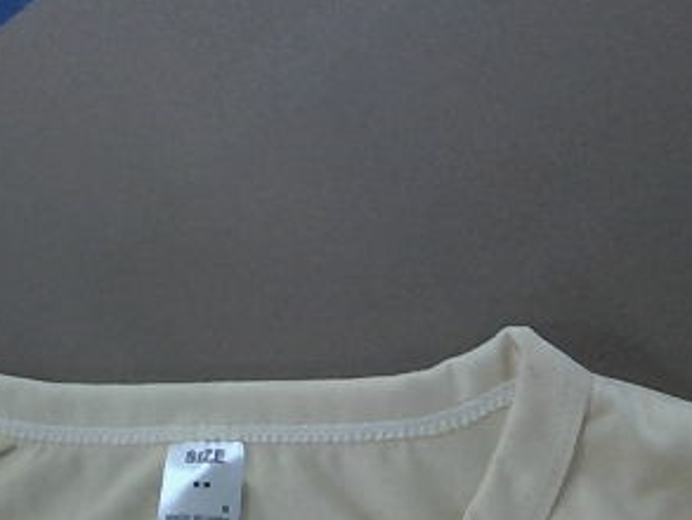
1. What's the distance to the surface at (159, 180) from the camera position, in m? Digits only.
0.301
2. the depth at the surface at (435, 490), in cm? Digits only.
27.2
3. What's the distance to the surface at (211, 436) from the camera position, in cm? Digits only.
28.4
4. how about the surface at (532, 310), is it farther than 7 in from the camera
yes
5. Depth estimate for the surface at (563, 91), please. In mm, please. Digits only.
287
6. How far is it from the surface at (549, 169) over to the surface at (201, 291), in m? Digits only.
0.098
